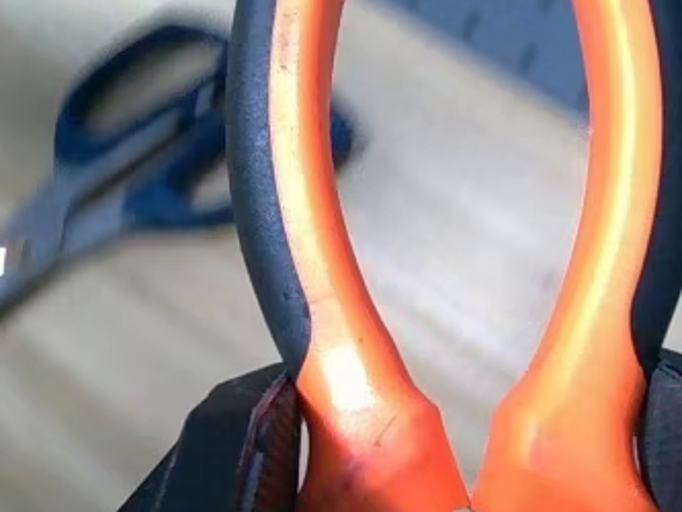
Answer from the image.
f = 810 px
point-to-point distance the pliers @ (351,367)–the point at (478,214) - 0.175 m.
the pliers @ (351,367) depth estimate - 0.087 m.
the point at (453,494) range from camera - 0.084 m.
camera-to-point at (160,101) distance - 0.268 m.
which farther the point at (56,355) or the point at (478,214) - The point at (478,214).
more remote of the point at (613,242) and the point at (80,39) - The point at (80,39).
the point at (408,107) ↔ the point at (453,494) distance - 0.215 m.
